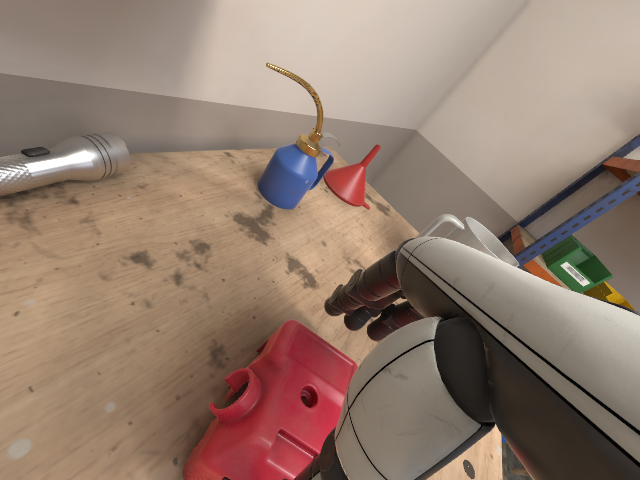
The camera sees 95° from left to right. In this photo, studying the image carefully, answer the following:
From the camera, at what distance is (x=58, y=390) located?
0.20 metres

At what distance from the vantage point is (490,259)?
0.369ft

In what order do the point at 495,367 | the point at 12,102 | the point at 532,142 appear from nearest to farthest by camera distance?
the point at 495,367, the point at 12,102, the point at 532,142

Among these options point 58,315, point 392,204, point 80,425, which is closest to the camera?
point 80,425

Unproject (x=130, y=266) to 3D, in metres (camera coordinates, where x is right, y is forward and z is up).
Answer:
(-0.179, 0.278, -0.025)

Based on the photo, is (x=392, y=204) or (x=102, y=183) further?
(x=392, y=204)

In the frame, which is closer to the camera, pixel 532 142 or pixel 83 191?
pixel 83 191

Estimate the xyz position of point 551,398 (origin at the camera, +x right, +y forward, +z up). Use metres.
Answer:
(0.052, 0.066, -0.035)

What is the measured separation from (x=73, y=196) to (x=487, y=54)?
167.3 cm

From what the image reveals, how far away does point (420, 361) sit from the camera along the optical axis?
0.09m

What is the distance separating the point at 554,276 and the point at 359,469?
1.30 m

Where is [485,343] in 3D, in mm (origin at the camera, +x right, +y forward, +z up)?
(48, 85, -30)

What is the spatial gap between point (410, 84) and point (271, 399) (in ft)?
3.50

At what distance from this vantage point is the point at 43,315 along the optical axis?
0.22 m

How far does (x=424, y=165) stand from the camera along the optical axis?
161.4 centimetres

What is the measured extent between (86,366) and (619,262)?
74.25 inches

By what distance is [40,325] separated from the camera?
212 millimetres

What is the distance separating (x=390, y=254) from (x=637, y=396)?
129 millimetres

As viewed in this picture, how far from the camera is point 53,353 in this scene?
20.6 centimetres

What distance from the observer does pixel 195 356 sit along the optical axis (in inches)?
10.15

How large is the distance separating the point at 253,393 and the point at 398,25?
30.16 inches

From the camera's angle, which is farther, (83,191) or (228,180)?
(228,180)

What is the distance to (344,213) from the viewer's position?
0.60 meters
